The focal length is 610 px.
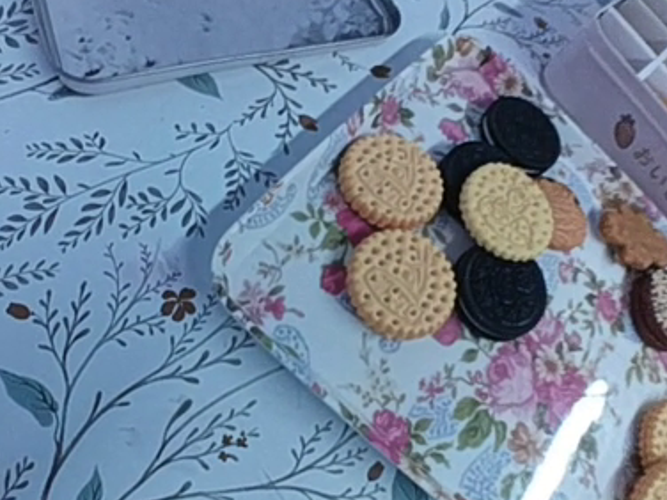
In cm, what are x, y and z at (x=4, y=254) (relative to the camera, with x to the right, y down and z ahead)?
(-13.1, 0.0, 21.7)

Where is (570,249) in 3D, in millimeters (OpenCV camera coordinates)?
(121, -1, 294)

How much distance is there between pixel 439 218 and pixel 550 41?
0.180 meters

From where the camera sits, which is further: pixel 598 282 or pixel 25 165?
pixel 598 282

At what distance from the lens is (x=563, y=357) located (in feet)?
0.894

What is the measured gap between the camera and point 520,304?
261mm

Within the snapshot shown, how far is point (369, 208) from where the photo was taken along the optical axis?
25.9 cm

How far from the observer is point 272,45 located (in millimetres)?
293

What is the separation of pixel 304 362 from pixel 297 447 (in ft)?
0.109

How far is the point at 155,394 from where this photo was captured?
21.6 centimetres

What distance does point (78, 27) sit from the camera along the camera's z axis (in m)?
0.262

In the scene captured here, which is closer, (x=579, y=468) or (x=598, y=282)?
(x=579, y=468)

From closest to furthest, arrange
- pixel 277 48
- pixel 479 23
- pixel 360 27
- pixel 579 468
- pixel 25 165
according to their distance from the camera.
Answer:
1. pixel 25 165
2. pixel 579 468
3. pixel 277 48
4. pixel 360 27
5. pixel 479 23

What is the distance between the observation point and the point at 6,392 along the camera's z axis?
0.649 feet

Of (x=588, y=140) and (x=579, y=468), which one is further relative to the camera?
(x=588, y=140)

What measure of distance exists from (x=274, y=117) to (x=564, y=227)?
155 millimetres

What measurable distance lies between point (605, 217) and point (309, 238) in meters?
0.165

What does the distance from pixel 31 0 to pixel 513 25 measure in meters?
0.286

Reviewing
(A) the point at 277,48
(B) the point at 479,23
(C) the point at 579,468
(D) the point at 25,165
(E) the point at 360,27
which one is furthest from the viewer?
(B) the point at 479,23

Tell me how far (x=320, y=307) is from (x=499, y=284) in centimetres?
8.1

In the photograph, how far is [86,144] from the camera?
24.5cm

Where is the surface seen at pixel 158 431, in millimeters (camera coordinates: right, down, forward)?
(-65, 67, 211)

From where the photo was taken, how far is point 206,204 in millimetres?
251
